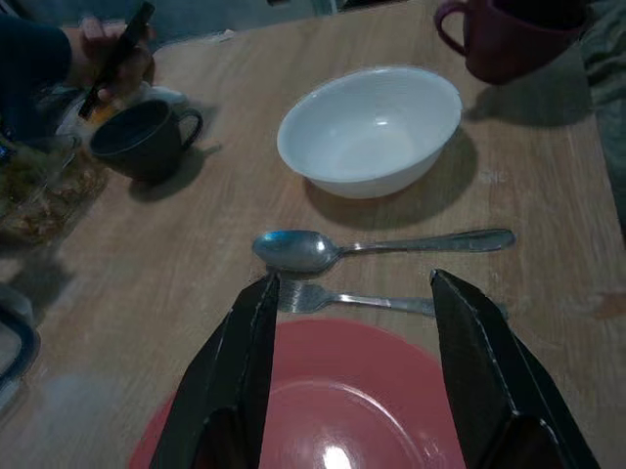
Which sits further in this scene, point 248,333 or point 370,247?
point 370,247

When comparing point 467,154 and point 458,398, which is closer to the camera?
point 458,398

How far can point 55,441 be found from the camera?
10.86 inches

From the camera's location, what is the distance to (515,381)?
0.230 feet

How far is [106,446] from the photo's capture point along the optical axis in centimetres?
26.3

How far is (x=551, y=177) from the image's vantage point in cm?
30.9

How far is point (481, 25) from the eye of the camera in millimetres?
325

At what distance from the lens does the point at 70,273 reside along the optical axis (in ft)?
1.280

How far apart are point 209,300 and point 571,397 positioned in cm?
24.8

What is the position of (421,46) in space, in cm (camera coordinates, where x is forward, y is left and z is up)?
(48.9, -12.8, 22.7)

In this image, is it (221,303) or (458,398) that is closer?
(458,398)

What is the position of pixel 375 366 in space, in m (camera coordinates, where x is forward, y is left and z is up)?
(0.239, -0.035, -0.080)

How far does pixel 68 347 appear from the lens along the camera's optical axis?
0.329 m

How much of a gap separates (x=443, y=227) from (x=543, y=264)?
0.072m

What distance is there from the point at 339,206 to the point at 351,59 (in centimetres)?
26.4

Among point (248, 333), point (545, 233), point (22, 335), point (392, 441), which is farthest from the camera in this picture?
point (22, 335)

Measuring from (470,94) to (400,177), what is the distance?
0.170 metres

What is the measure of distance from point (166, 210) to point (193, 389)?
1.222 ft

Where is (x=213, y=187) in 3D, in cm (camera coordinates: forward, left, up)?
(41.6, 10.6, 4.7)

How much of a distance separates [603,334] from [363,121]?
0.264 m

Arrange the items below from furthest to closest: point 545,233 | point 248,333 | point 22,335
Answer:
point 22,335
point 545,233
point 248,333

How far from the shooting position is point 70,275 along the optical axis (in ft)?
1.276

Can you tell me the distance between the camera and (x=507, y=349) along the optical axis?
76 millimetres
